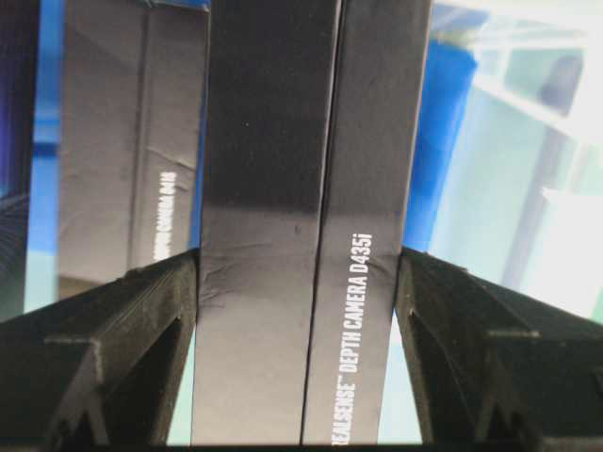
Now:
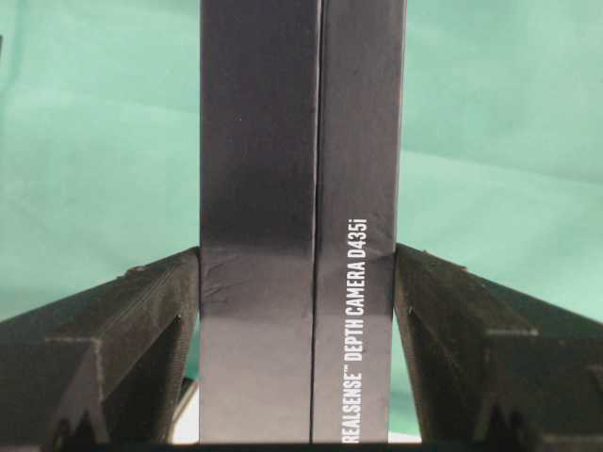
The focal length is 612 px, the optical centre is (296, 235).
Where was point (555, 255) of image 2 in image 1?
out of view
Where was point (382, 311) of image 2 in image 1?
moved
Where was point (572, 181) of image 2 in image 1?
out of view
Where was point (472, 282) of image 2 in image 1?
on the gripper
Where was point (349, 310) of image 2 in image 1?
moved
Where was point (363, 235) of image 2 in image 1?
moved
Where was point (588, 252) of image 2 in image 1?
out of view
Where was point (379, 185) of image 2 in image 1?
moved
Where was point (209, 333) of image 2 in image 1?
moved
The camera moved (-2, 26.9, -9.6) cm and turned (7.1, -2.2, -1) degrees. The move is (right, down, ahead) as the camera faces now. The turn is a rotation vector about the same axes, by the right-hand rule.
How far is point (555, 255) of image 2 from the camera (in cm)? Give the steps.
Same point in image 1: out of view, so can't triangulate
Estimated depth: about 47.7 cm
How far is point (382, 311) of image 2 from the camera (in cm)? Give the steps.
Same point in image 1: it moved, so can't triangulate
Estimated depth: about 15.2 cm
